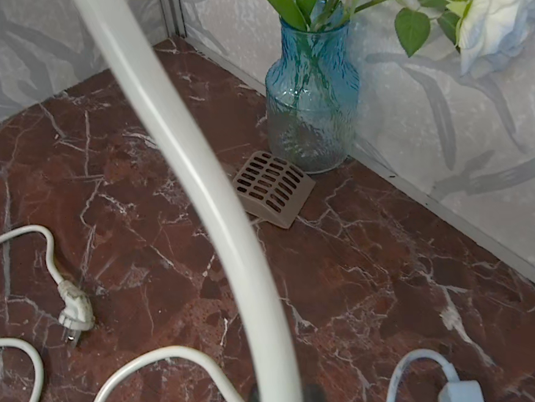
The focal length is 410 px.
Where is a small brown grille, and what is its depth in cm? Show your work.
Location: (271, 185)
Edge pixels: (237, 170), (301, 208)
Apparent span = √((301 − 237)² + (208 − 170)²) = 74 px
Physical span ≈ 9.8 cm
Depth = focal length × physical span ÷ apparent span = 410 × 9.8 ÷ 74 = 54.3 cm
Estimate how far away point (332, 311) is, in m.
0.455
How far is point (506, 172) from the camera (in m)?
0.475
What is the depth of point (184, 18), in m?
0.824
